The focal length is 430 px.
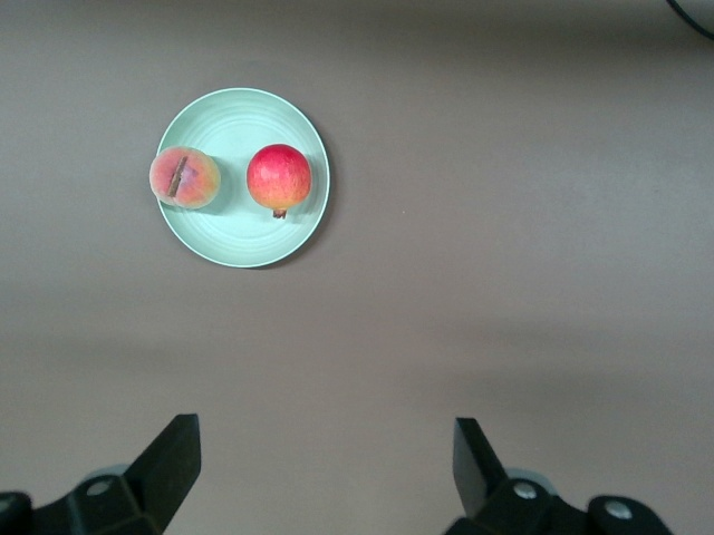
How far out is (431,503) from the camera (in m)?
0.610

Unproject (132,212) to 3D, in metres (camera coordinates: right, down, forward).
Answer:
(-0.311, -0.078, 0.586)

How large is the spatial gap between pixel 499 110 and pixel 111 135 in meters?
0.518

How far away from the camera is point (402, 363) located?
594 mm

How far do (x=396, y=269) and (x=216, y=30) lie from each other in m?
0.393

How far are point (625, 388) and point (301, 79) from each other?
60.4 cm

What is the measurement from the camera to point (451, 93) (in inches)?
22.00

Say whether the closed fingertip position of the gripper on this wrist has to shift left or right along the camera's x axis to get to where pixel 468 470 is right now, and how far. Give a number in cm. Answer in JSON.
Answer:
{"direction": "right", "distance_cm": 4.3}

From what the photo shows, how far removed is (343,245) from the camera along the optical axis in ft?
1.909

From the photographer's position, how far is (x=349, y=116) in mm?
566

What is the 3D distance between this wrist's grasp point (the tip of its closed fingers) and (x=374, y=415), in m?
0.461

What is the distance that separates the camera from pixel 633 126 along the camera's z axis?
0.555 meters

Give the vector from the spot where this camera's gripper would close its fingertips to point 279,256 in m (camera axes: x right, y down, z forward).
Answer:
(-0.095, -0.076, 0.403)

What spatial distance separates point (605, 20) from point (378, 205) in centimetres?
37.1

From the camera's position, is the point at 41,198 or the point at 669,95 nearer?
the point at 669,95

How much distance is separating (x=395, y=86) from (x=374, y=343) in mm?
343

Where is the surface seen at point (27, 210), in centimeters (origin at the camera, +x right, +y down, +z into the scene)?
(-45.8, -8.2, 58.9)

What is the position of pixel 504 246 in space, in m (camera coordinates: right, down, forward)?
(0.193, -0.030, 0.575)

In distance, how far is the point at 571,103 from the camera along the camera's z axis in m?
0.555

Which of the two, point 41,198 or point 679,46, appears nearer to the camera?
point 679,46

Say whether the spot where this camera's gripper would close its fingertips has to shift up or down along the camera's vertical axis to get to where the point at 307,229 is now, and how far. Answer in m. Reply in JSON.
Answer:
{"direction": "up", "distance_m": 0.113}

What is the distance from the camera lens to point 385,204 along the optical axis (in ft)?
1.887

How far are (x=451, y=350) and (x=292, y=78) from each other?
42.0cm

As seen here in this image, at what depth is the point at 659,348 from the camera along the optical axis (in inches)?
22.86
